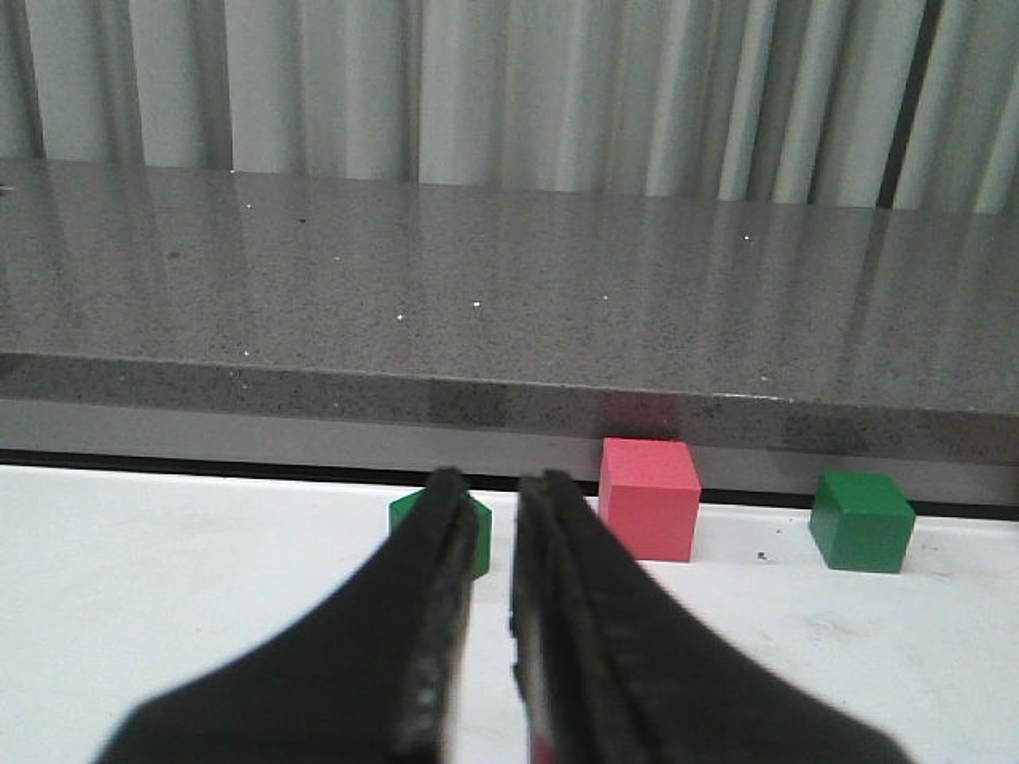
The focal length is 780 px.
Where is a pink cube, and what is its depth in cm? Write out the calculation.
Pixel: (648, 492)
Edge pixels: (646, 559), (653, 442)
Size in pixels = sqrt((653 - 646)**2 + (559 - 442)**2) = 117 px
True size ~ 8.1 cm
Distance = focal length * true size / size in pixels = 780 * 8.1 / 117 = 54.0 cm
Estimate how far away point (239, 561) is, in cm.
51.8
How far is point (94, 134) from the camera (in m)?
1.149
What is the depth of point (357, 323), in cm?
65.0
